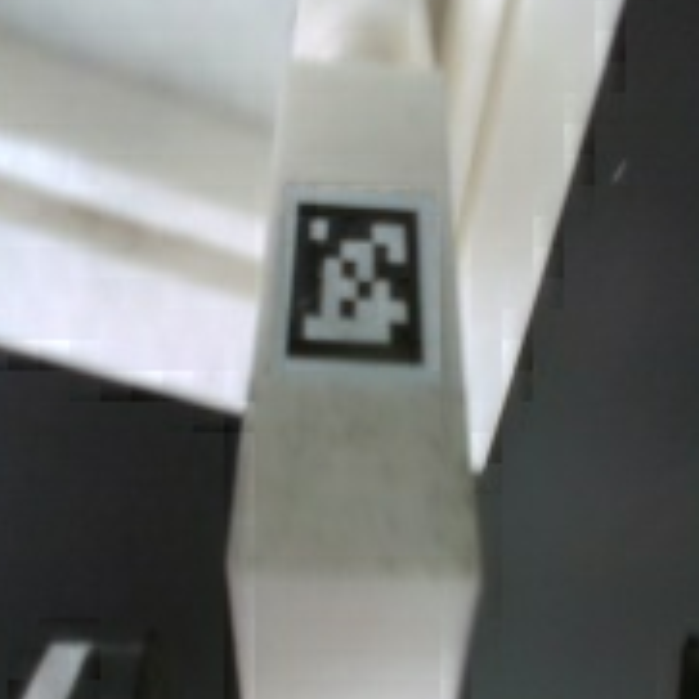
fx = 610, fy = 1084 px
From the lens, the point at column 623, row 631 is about 26 centimeters away.
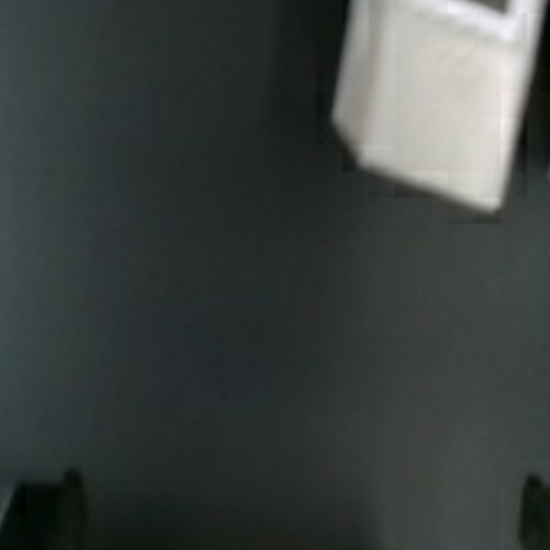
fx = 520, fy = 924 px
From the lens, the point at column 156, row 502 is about 15 centimeters away.
